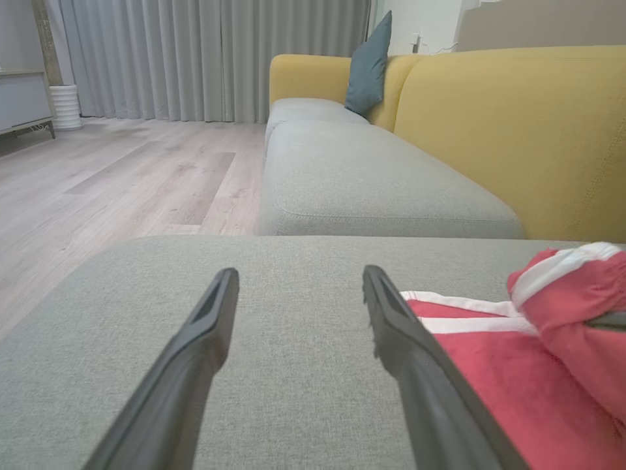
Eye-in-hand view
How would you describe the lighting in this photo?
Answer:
The room is lit with soft, fairly even light.
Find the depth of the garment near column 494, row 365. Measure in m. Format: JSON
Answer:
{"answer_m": 0.22}
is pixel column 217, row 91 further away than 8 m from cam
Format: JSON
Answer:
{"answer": false}
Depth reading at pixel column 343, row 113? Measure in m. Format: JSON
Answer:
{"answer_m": 1.85}
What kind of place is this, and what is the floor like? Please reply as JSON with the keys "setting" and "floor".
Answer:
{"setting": "living room", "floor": "light wood-look planks"}
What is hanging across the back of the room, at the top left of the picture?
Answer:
Grey curtains
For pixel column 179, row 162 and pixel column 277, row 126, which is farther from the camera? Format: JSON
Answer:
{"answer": "pixel column 179, row 162"}
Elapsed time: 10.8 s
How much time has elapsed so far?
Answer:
The elapsed time is 10.8 s.
